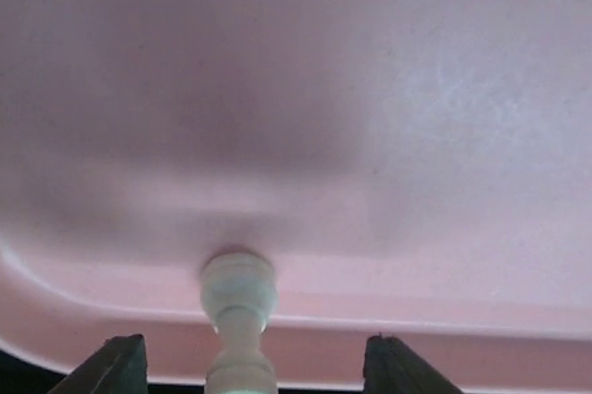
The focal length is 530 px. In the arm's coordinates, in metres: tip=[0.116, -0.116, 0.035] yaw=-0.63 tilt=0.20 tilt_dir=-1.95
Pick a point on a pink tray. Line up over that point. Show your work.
Pink tray: at (395, 73)
Going straight down, the gripper lands at: (257, 368)
Offset right in the image ≈ 0.024 m
Offset up in the image ≈ 0.046 m
Image right, in the arm's axes = (cos(yaw), sin(yaw)) = (cos(-0.63), sin(-0.63)) = (0.808, -0.589)
Image up, in the arm's axes = (-sin(yaw), cos(yaw)) = (0.589, 0.808)
Move = offset right × image right + offset up × image up = 0.024 × (0.808, -0.589) + 0.046 × (0.589, 0.808) = (0.046, 0.023) m
Goal = tip + move = (0.116, -0.116) + (0.046, 0.023) = (0.162, -0.093) m
Distance to move = √(0.046² + 0.023²) = 0.051 m
Lined up already (within 0.02 m)? 0.051 ≥ 0.02, so no
